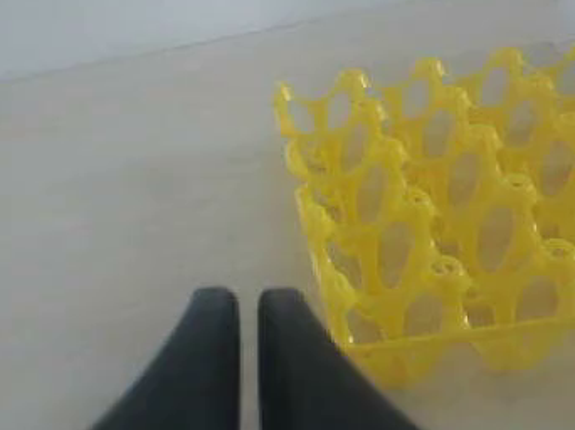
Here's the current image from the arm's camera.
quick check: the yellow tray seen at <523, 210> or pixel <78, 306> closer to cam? The yellow tray seen at <523, 210>
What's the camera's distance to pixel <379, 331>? 36.2 centimeters
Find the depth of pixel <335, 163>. 47.5 centimeters
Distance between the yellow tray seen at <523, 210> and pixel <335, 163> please 13.5 centimeters
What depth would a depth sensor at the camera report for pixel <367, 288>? 40.4 centimeters
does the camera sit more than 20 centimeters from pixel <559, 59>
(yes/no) Yes
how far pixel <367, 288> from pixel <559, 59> 26.6 centimeters
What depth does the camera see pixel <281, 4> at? 68.6 centimeters
